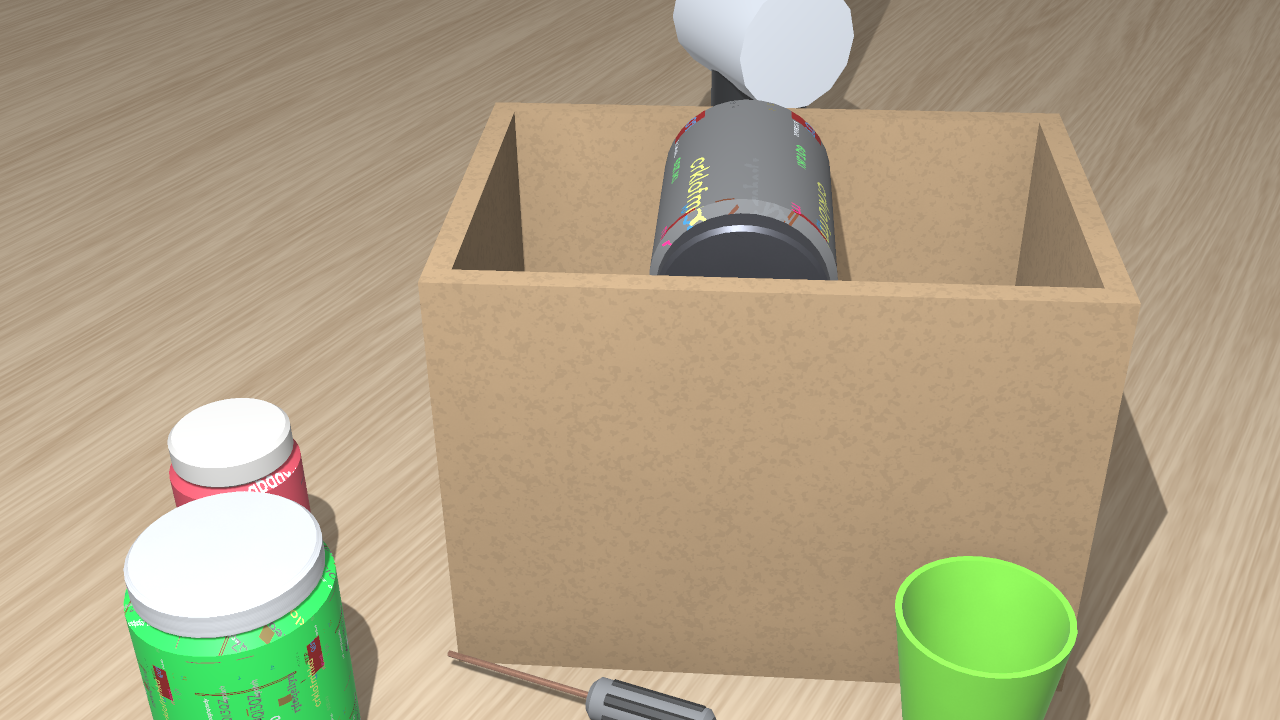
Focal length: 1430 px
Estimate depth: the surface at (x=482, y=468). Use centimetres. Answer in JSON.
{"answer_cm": 65.6}
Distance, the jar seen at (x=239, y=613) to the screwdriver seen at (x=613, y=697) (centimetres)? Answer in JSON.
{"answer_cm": 18.6}
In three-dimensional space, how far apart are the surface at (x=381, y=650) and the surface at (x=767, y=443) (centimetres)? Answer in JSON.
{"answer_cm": 23.9}
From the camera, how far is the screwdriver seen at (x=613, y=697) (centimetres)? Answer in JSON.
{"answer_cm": 67.2}
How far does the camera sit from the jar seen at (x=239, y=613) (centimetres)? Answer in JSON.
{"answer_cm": 57.8}
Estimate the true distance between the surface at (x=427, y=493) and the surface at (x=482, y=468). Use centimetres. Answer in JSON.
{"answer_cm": 19.5}
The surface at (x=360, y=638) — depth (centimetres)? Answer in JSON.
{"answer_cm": 73.8}
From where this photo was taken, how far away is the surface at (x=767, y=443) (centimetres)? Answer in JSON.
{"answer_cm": 63.5}
